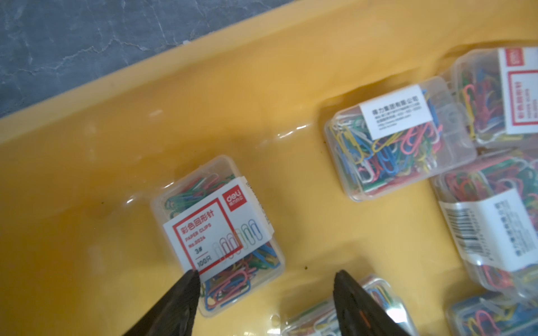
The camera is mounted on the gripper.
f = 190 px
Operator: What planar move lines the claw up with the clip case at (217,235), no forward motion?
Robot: left by 26 mm / up by 15 mm
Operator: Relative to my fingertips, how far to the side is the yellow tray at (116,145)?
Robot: left by 66 mm
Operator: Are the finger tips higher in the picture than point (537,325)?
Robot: yes
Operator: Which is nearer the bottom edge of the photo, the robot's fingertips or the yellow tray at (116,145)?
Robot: the robot's fingertips
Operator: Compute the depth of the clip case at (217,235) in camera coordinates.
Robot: about 98 mm
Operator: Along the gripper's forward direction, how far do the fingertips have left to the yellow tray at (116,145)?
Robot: about 16 mm
